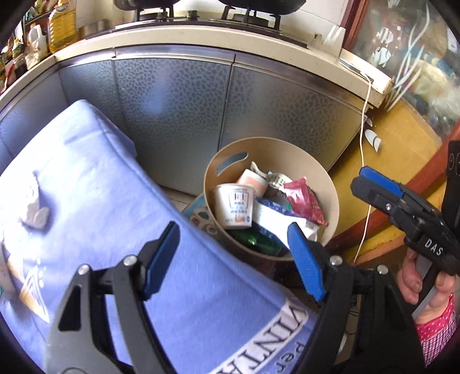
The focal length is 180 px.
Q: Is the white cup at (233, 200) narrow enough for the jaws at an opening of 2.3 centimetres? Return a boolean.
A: False
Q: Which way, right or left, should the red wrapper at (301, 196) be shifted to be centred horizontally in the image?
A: Left
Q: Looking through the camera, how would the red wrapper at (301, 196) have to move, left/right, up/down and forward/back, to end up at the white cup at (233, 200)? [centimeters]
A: Left: 9.7 centimetres; down: 0.5 centimetres; forward: 0.2 centimetres
